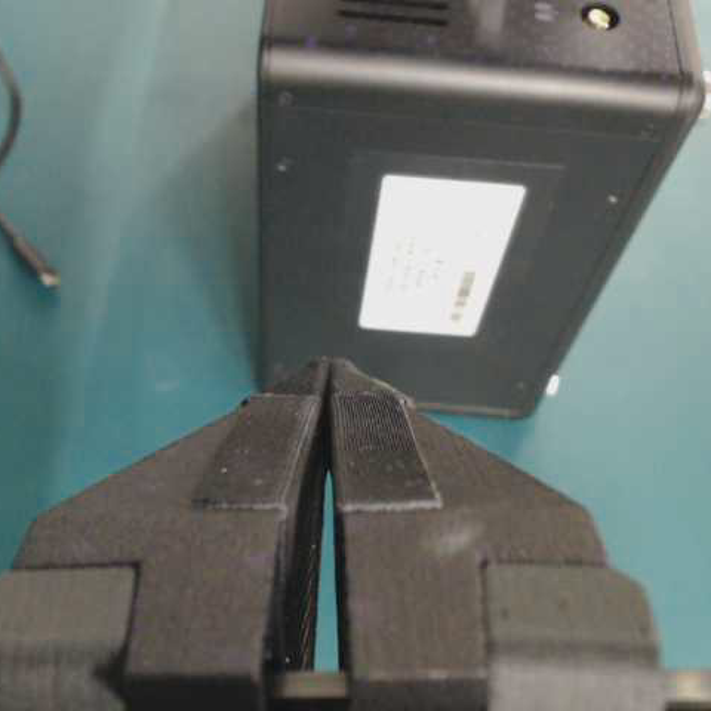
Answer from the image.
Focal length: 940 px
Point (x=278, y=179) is 6.0 inches above the table.
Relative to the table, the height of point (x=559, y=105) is 7.4 inches.
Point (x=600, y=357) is 0.0 inches above the table.
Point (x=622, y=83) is 7.7 inches above the table.
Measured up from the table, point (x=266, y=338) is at 2.3 inches.
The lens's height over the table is 14.4 inches.
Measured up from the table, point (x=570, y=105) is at 7.4 inches.
